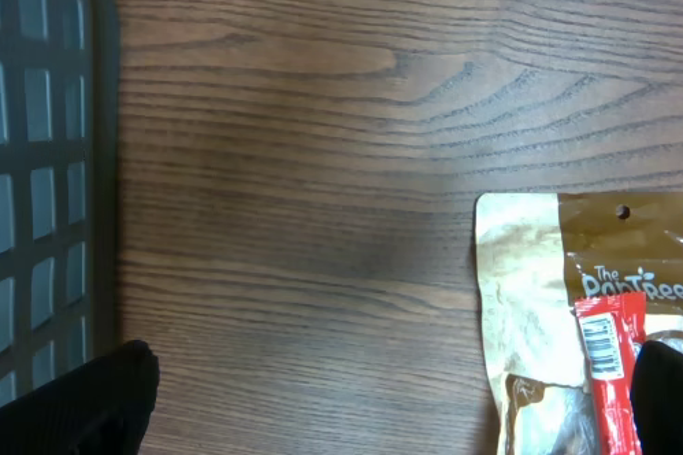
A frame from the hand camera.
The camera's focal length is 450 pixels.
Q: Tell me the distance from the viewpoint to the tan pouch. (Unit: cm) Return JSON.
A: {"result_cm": 23.7}
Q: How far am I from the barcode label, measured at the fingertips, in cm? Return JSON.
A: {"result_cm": 16.7}
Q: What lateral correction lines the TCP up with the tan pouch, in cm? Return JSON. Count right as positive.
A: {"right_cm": 15.3}
